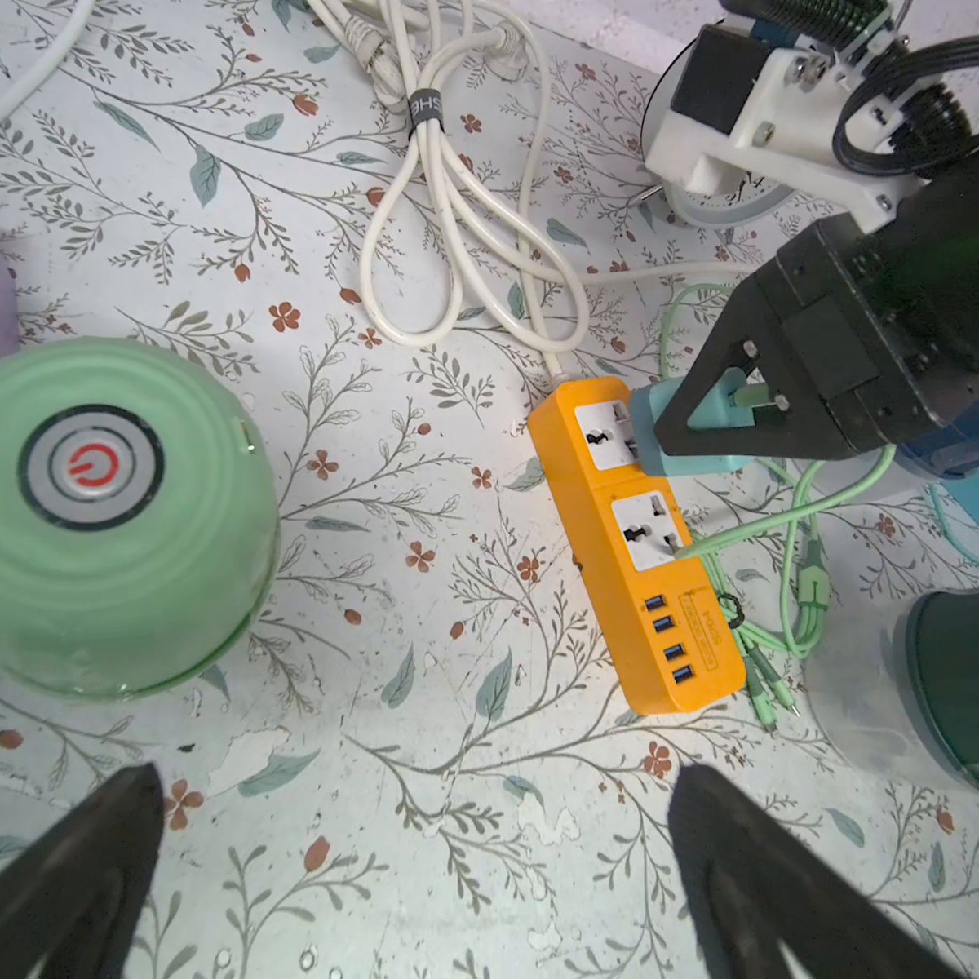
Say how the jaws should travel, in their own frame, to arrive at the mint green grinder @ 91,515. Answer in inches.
Left: 3 in, then up: 1 in, then forward: 2 in.

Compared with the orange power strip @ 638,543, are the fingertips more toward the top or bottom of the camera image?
Bottom.

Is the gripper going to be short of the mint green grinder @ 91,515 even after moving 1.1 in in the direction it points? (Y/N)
Y.

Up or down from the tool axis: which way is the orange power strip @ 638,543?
Down.

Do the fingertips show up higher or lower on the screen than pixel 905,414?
Lower.

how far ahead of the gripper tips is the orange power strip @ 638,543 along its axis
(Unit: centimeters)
Around 16 cm.

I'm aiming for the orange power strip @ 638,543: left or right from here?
Right.

